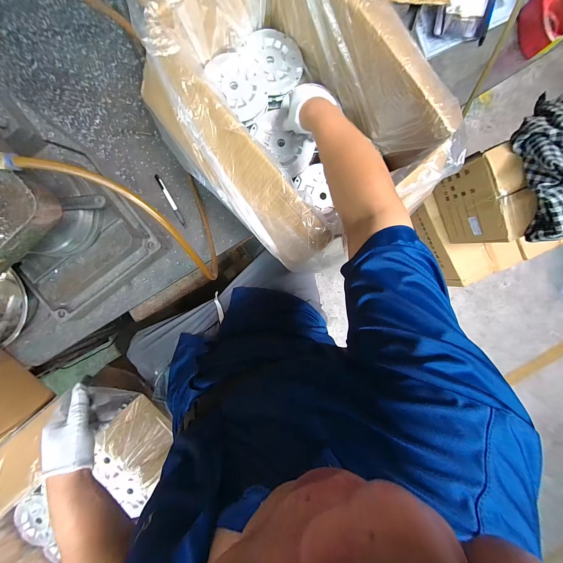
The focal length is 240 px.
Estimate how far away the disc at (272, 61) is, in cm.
50.9
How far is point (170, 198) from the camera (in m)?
0.591
